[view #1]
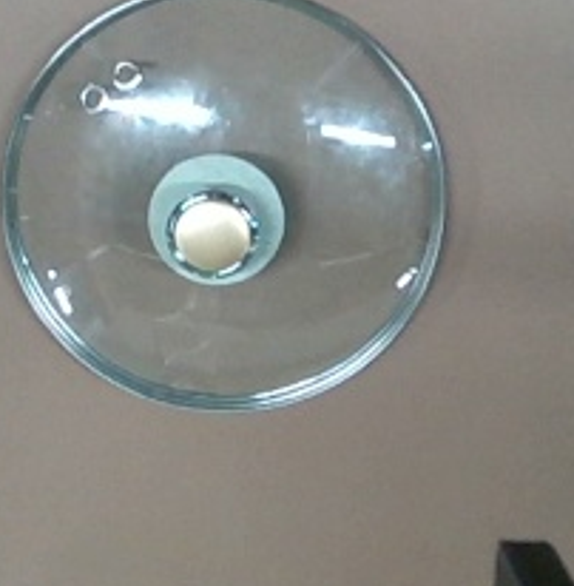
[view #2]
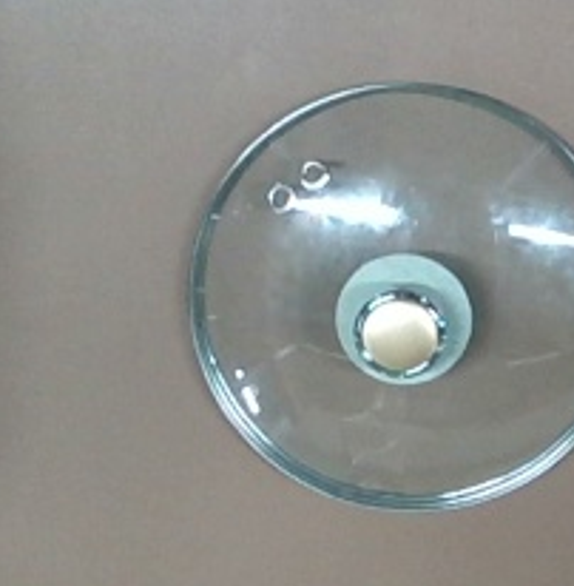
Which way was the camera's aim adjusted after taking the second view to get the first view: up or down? down
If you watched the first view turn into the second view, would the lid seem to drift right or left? right
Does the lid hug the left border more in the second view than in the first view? no
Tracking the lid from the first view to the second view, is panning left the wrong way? yes
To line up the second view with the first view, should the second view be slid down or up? up
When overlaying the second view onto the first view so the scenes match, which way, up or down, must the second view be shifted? up
